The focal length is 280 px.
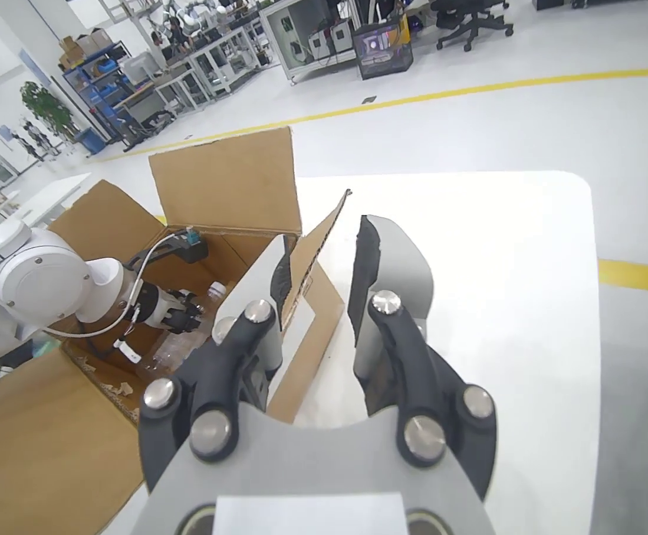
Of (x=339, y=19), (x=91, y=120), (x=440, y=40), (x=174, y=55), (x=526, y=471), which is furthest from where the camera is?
(x=91, y=120)

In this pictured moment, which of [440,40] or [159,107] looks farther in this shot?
[159,107]

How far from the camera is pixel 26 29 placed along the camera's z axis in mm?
3590

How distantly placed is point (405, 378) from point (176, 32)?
18.927 ft

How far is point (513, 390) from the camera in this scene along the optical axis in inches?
11.67

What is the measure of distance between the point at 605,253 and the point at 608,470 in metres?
0.656

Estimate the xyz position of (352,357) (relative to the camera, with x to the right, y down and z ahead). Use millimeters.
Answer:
(35, 120, 388)

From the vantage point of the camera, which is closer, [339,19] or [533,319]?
[533,319]

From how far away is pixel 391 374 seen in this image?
0.076 meters

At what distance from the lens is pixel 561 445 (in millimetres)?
255

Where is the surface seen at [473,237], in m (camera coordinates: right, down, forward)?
(0.227, -0.045, 0.424)

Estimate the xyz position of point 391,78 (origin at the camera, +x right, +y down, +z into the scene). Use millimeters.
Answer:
(612, -1744, 2437)

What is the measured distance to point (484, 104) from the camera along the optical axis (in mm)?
1665

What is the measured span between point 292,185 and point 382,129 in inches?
74.94

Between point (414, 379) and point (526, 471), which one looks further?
point (526, 471)

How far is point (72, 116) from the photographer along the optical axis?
461.8cm

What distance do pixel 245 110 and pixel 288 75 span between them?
0.706m

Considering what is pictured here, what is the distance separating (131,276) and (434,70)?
276.2 centimetres

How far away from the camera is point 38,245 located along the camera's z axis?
273 millimetres

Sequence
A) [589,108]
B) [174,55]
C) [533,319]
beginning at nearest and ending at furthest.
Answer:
1. [533,319]
2. [589,108]
3. [174,55]

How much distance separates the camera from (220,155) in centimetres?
36.0

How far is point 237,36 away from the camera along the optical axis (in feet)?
14.268

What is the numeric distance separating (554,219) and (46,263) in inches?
24.48
